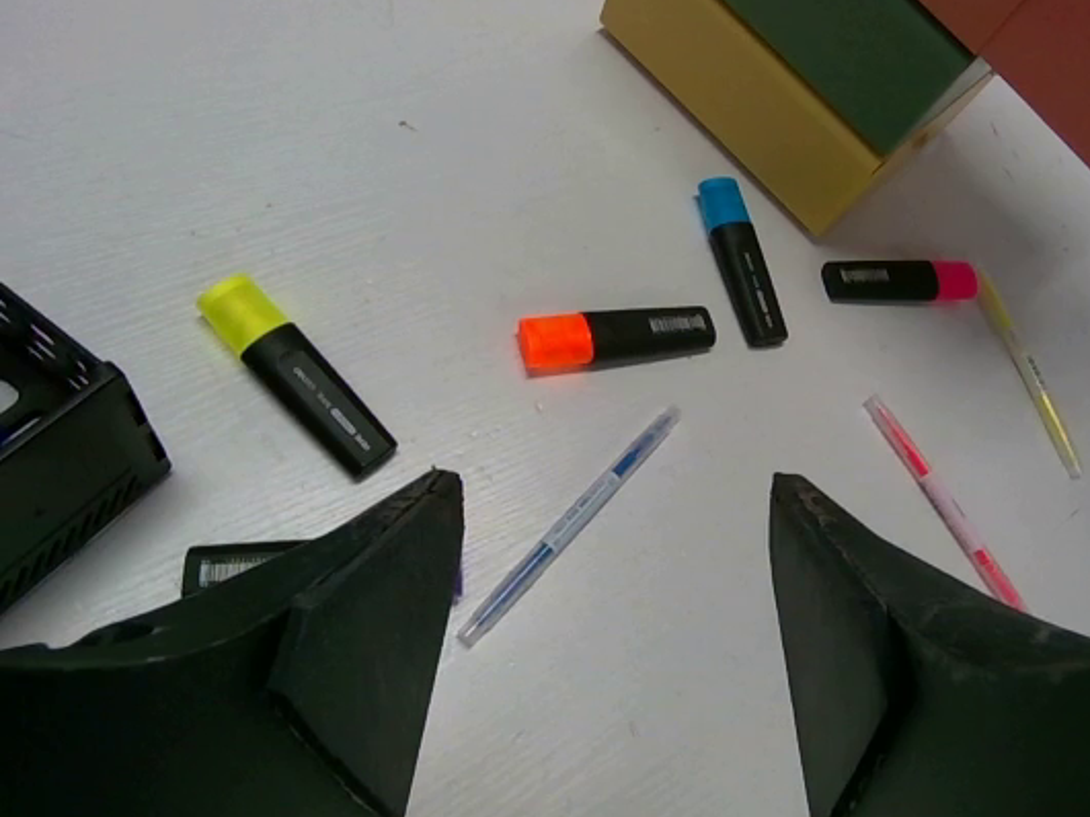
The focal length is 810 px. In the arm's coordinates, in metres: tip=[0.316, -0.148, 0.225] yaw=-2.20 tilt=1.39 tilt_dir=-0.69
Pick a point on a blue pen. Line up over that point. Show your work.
Blue pen: pixel (571, 522)
Going straight down, the gripper lands at: (455, 676)
Error right in the image: about 0.043 m
Error up in the image: about 0.070 m
Image right, in the arm's axes = (cos(yaw), sin(yaw)) = (cos(-2.20), sin(-2.20)) = (-0.589, -0.808)
Image up, in the arm's axes = (-sin(yaw), cos(yaw)) = (0.808, -0.589)
Move = error right * image right + error up * image up = 0.043 * (-0.589, -0.808) + 0.070 * (0.808, -0.589) = (0.031, -0.076) m
Goal = tip + move = (0.316, -0.148) + (0.031, -0.076) = (0.347, -0.224) m
Length of the move = sqrt(0.031^2 + (-0.076)^2) = 0.082 m
Lined up before moving (within 0.02 m)? 0.082 >= 0.02, so no
